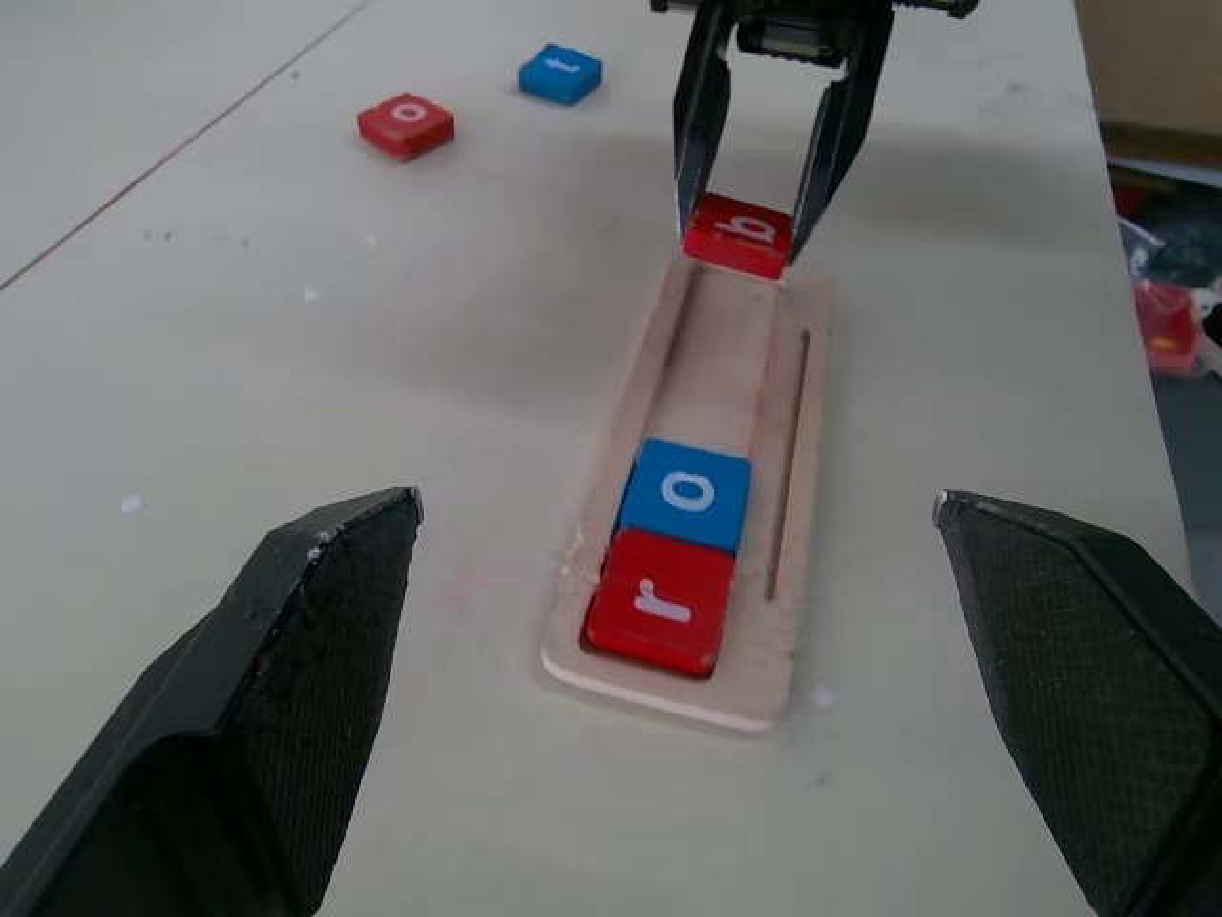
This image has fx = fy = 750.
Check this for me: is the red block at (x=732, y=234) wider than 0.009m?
Yes.
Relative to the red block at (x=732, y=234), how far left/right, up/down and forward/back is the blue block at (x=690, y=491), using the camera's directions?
Left: 0.018m, then down: 0.080m, then back: 0.038m.
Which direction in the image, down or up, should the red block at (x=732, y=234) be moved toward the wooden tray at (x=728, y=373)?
Down.
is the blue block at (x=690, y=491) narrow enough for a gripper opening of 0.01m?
No.
